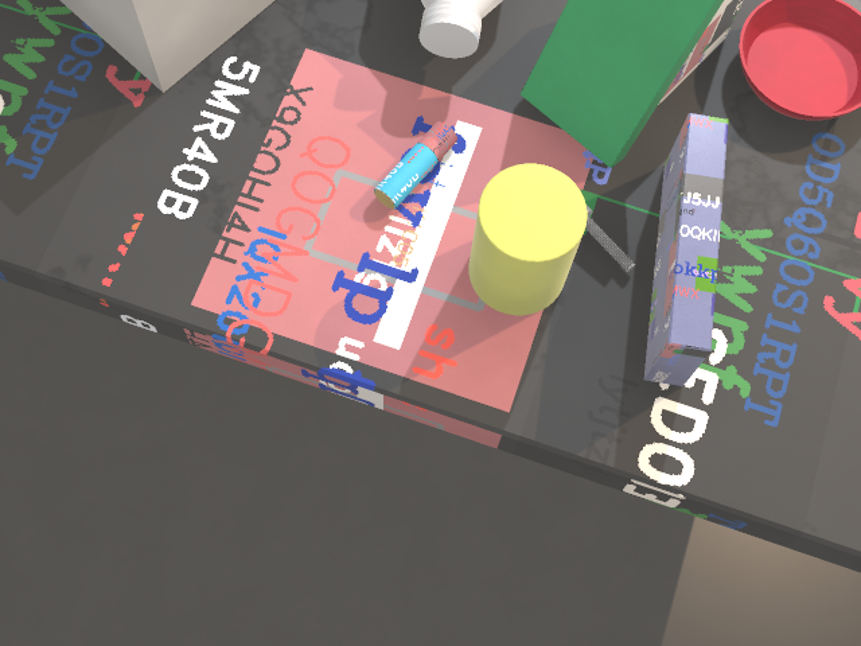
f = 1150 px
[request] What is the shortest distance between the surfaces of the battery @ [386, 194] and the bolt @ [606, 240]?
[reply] 6.9 centimeters
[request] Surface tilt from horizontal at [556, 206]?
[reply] 0 degrees
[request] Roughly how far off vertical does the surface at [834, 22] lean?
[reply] 29 degrees
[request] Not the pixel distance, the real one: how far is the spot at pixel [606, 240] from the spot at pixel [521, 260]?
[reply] 8.4 centimeters
